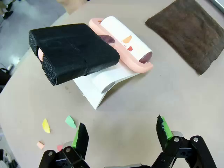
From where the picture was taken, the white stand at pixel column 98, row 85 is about 156mm away.
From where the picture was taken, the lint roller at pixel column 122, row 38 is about 184mm away.
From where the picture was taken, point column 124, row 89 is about 242mm away.
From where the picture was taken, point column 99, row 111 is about 244mm away.
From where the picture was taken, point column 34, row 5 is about 1324mm away.
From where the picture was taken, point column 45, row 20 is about 1273mm away.
